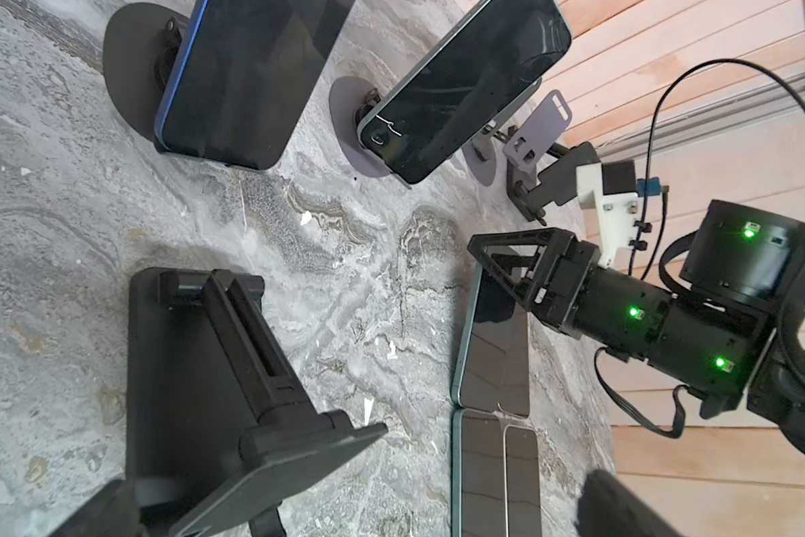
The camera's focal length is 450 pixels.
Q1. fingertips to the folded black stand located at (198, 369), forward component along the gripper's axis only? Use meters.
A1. about 0.109 meters

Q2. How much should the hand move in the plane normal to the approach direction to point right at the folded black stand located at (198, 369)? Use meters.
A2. 0.078 meters to the left, 0.067 meters down

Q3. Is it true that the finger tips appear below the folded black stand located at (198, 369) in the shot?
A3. yes

